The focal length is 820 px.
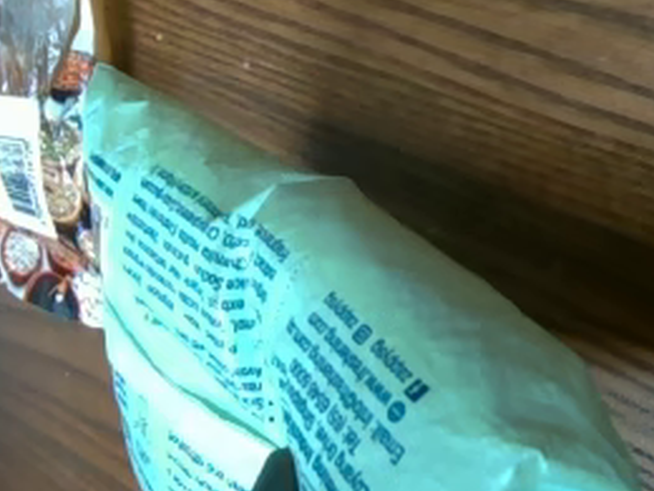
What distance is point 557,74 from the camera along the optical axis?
5.34 inches

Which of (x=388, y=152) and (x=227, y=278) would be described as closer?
(x=227, y=278)

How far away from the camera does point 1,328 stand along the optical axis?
1.046ft

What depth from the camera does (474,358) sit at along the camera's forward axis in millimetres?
80

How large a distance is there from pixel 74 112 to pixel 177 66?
0.03 meters

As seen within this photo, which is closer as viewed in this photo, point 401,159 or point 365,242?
point 365,242

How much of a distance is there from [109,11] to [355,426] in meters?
0.18

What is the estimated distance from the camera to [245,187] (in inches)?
4.59

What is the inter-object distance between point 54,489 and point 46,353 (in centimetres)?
5.4

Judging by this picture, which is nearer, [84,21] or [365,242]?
[365,242]

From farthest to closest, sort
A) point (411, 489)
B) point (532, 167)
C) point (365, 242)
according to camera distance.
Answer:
point (532, 167)
point (365, 242)
point (411, 489)

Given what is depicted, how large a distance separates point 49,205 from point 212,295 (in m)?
0.14

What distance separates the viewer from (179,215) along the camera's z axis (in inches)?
4.68

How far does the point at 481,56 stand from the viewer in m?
0.15

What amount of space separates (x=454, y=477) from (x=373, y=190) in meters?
0.11

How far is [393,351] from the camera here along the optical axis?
82mm

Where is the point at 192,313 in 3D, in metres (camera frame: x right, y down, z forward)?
(-0.018, 0.009, 0.114)

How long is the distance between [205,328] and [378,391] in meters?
0.04

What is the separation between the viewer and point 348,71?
16.9 centimetres

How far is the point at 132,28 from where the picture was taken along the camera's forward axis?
222 mm

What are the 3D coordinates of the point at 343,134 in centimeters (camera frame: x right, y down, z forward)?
(0.4, -2.4, 17.4)

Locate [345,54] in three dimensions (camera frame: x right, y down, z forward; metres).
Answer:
(0.004, -0.040, 0.169)

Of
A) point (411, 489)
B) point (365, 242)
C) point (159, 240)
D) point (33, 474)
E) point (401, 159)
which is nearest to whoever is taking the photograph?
point (411, 489)
